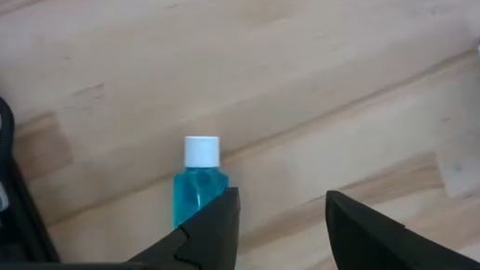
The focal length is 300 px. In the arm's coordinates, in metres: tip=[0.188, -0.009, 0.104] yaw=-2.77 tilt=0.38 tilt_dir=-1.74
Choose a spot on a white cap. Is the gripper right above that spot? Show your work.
White cap: at (202, 146)
Spot straight below the gripper: (238, 172)
Gap right in the picture ≈ -0.026 m
Gap up in the picture ≈ 0.019 m
Picture right, in the arm's axes = (cos(yaw), sin(yaw)) = (cos(-2.77), sin(-2.77)) = (-0.932, -0.363)
Picture up, in the arm's axes = (-sin(yaw), cos(yaw)) = (0.363, -0.932)
Move = gap right × picture right + gap up × picture up = -0.026 × (-0.932, -0.363) + 0.019 × (0.363, -0.932) = (0.031, -0.008) m
Goal = tip + move = (0.188, -0.009) + (0.031, -0.008) = (0.219, -0.017) m
Distance to move = √(0.031² + (-0.008)²) = 0.032 m
Lined up (within 0.02 m)? 0.032 ≥ 0.02, so no
